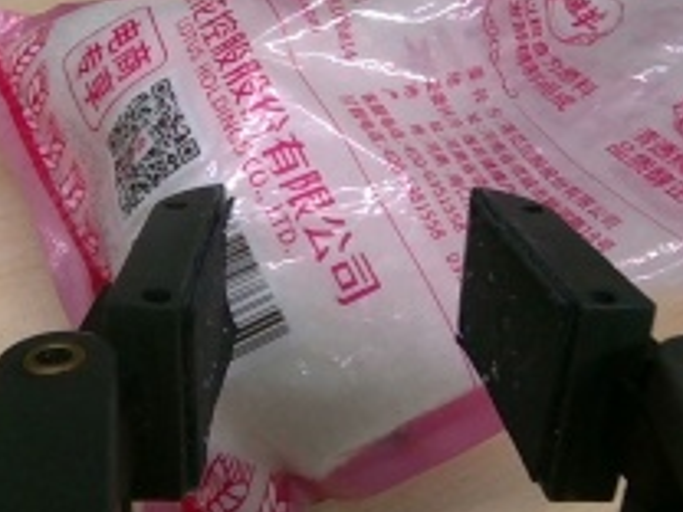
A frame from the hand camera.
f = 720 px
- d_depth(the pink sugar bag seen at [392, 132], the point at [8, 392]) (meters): 0.069
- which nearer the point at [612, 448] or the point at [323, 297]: point at [612, 448]
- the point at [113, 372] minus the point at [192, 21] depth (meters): -0.074
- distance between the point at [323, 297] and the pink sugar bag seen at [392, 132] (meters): 0.036
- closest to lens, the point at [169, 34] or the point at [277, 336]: point at [277, 336]
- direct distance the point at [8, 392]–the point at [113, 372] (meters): 0.010
